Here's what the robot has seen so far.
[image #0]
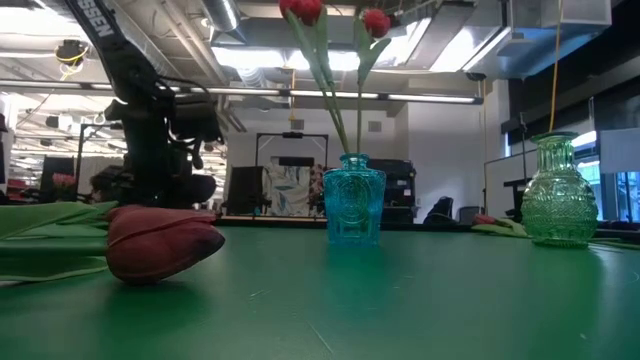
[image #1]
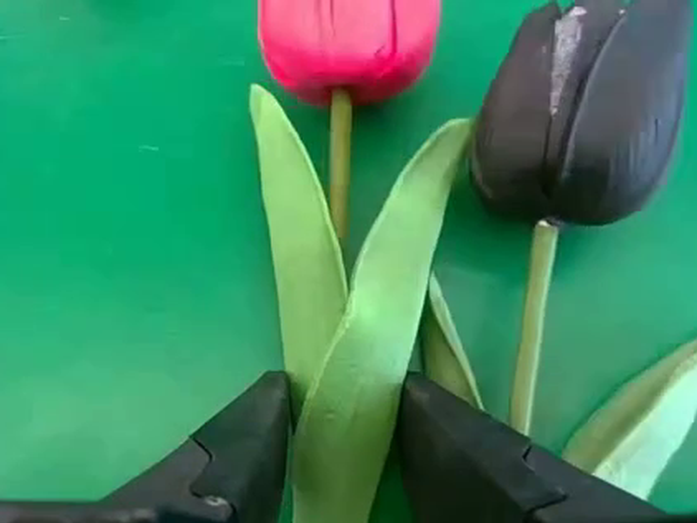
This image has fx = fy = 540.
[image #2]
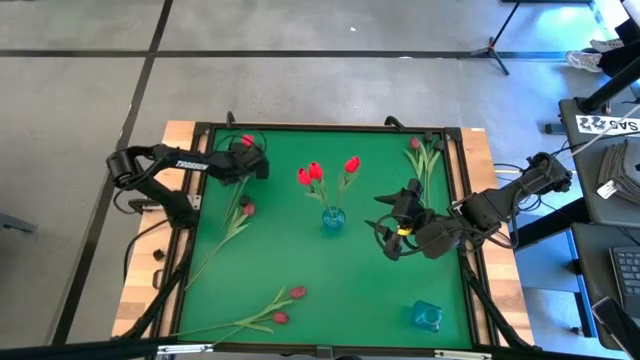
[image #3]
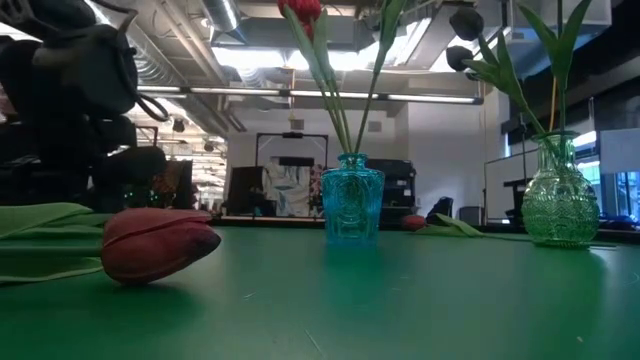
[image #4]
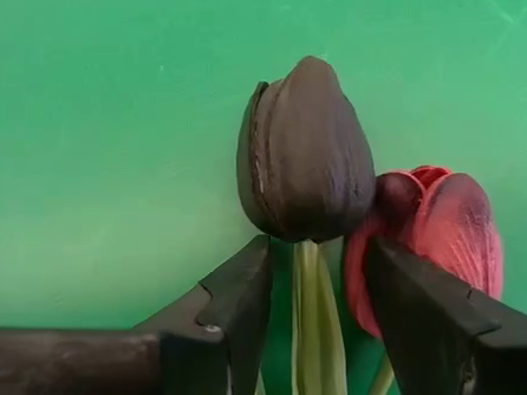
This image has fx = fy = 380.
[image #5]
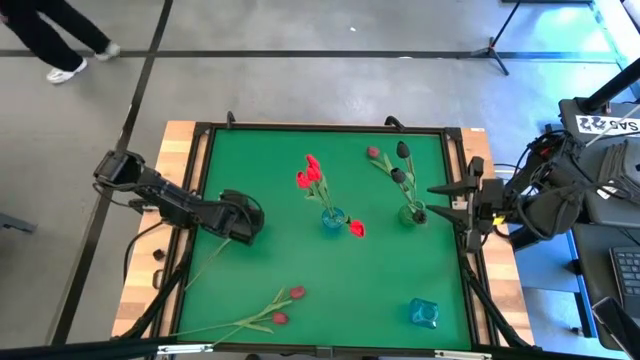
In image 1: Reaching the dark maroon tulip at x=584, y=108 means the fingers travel 4.3 centimeters right, 5.6 centimeters up and 0.0 centimeters forward.
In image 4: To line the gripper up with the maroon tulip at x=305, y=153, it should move 0.3 centimeters left and 3.3 centimeters up.
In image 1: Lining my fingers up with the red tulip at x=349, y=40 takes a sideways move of 0.5 centimeters right.
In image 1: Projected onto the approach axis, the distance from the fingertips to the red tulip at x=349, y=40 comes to 2.1 centimeters.
